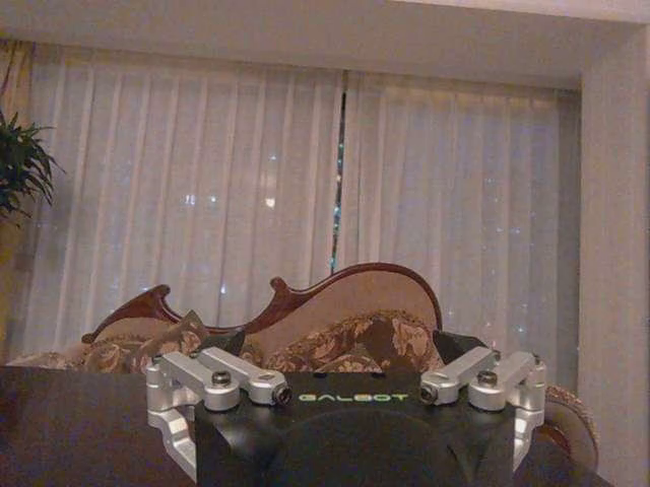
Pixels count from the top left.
Measured in 3D, the distance from the spot at pixel (197, 126) to the spot at pixel (523, 312) is 2.5 m.
Of the spot at pixel (523, 312) and the spot at pixel (631, 333), the one farther from the camera is the spot at pixel (523, 312).
The z-distance from the camera to the spot at pixel (508, 218) is 2.7 m.
The spot at pixel (300, 45) lies at roughly 2.3 m from the camera.
The spot at pixel (543, 114) is farther from the camera than the spot at pixel (600, 242) by 0.8 m.
As far as I can tell, the spot at pixel (197, 126) is 2.7 m from the camera.
Going straight from the spot at pixel (631, 333) to the spot at pixel (543, 114) covers 1.7 m.
The direct distance between the spot at pixel (508, 218) and the spot at pixel (600, 242) works out to 0.7 m.
